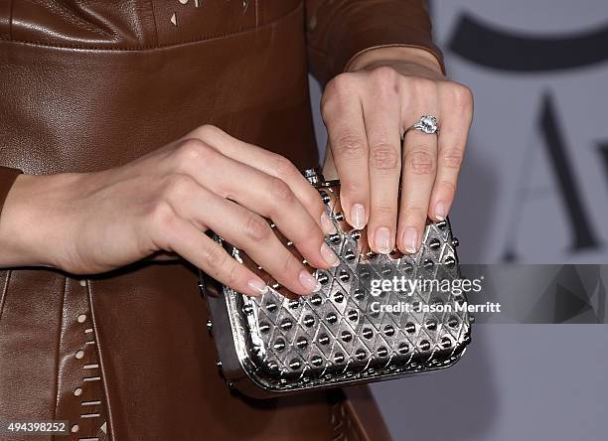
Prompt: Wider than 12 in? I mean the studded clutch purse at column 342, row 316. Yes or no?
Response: No

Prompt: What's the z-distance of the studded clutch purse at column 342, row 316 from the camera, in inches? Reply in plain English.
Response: Depth: 28.7 in.

